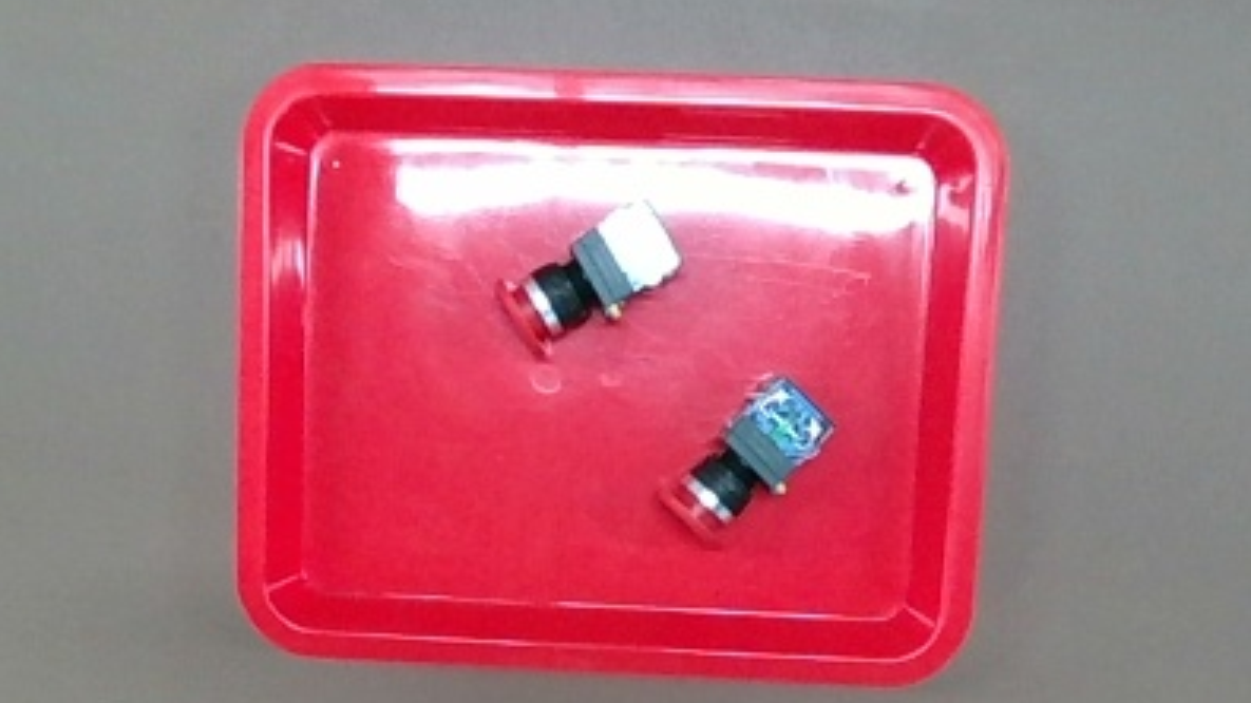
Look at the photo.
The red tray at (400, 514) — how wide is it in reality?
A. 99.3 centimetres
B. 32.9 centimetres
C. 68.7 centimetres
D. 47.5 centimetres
B
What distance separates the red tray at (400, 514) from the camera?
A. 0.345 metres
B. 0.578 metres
B
